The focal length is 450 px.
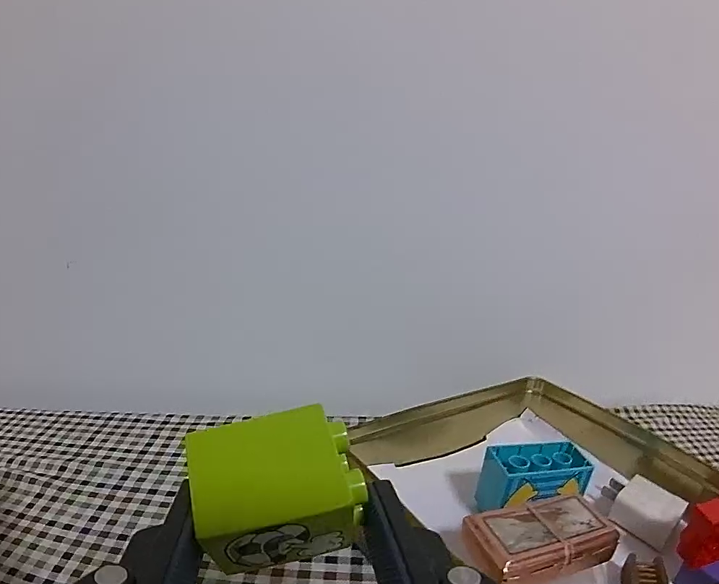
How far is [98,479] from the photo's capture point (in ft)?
0.820

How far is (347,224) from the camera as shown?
34.8 cm

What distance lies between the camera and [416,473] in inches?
10.83

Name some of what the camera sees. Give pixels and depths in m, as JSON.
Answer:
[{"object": "gold tin", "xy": [436, 418], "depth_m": 0.289}, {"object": "lime green toy brick", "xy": [264, 470], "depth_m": 0.097}, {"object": "copper-coloured box", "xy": [538, 533], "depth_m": 0.165}, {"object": "blue brick", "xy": [530, 470], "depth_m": 0.227}, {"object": "white cube", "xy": [647, 507], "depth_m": 0.208}]

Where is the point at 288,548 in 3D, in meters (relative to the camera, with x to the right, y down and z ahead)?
(-0.016, 0.064, 0.097)

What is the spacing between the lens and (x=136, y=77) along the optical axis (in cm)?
31.0

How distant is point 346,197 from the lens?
1.128ft

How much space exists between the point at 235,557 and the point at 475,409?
0.245 m

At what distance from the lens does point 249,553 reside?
93 mm

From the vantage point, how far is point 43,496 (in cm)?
22.0

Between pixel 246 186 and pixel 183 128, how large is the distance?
7.3 cm

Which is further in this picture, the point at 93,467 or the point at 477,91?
the point at 477,91

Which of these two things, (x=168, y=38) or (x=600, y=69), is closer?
(x=168, y=38)

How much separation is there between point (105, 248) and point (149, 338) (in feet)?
0.293

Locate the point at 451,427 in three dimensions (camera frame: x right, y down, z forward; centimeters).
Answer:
(6.7, 9.2, 29.9)

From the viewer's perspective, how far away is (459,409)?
30.0cm

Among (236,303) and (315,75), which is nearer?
(315,75)

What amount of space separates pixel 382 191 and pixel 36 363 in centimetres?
35.7
